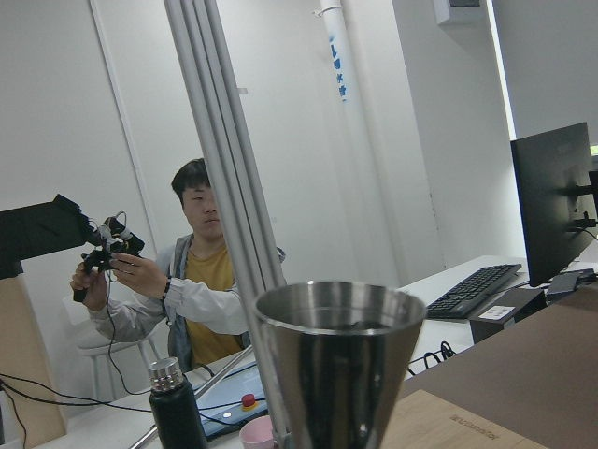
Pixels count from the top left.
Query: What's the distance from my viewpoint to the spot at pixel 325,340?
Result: The depth is 0.181 m.
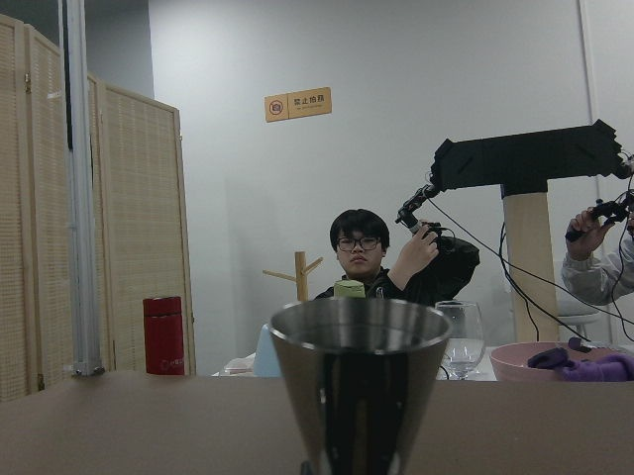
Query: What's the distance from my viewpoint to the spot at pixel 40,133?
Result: The depth is 1.254 m.
